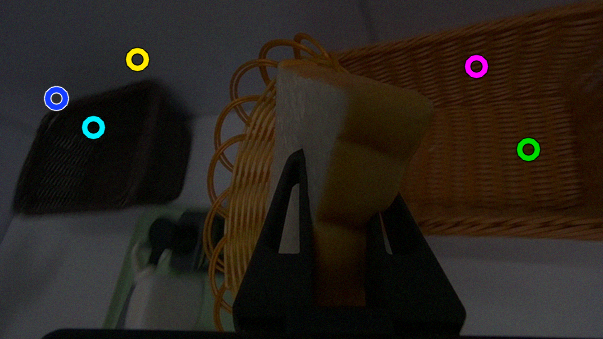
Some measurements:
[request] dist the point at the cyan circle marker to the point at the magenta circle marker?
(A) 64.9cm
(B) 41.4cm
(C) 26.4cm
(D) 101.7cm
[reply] (A)
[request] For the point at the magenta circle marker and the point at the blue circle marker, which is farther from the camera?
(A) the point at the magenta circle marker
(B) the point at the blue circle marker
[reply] (B)
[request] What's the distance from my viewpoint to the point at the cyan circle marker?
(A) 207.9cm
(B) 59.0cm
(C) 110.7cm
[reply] (B)
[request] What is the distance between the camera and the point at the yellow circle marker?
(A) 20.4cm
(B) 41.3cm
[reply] (B)
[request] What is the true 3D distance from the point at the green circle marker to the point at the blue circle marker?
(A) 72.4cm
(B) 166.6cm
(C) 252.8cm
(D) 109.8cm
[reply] (A)
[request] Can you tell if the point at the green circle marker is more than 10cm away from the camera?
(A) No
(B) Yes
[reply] (B)
